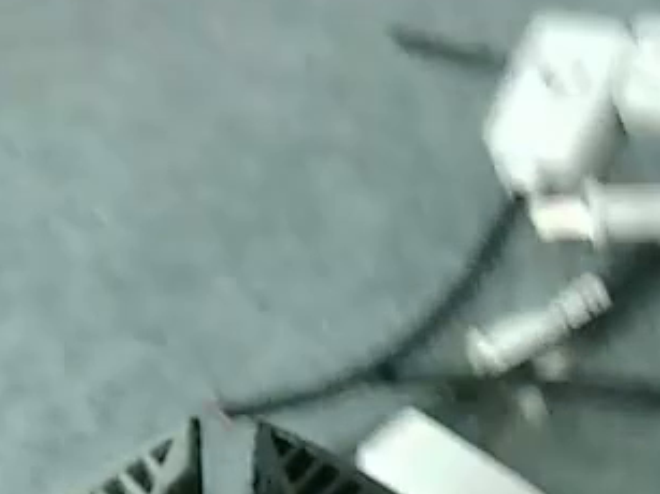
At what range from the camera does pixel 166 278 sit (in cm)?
31.1

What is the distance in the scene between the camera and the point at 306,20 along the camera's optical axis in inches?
15.02

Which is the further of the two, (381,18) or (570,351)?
(381,18)

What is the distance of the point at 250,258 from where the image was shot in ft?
1.011

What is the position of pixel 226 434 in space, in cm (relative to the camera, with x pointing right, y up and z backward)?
(-2.9, -5.2, -26.8)

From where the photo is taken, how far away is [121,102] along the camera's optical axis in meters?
0.377

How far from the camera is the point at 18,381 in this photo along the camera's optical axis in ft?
0.978

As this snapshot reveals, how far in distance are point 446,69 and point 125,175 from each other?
0.393 ft

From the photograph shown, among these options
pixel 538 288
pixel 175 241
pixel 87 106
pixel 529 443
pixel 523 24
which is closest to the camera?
pixel 529 443

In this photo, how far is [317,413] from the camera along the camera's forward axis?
26.6 cm

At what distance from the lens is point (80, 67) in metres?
0.398

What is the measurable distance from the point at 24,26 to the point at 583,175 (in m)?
0.263

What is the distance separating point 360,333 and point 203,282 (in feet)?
0.189

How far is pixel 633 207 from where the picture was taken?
0.848ft

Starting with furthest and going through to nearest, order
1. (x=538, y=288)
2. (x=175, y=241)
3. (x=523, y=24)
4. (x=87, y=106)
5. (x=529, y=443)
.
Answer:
(x=87, y=106) > (x=523, y=24) > (x=175, y=241) > (x=538, y=288) > (x=529, y=443)

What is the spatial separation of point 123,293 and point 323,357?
0.075m

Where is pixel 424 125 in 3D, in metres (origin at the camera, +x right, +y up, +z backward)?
(0.032, 0.041, -0.328)

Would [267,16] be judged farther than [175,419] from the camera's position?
Yes

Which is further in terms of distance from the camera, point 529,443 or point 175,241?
point 175,241

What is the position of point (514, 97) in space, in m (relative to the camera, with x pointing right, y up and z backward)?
(0.056, 0.045, -0.296)

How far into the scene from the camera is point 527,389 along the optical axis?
24.6 centimetres

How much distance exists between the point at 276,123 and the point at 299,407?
11.9 cm

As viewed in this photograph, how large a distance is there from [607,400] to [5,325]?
0.622ft
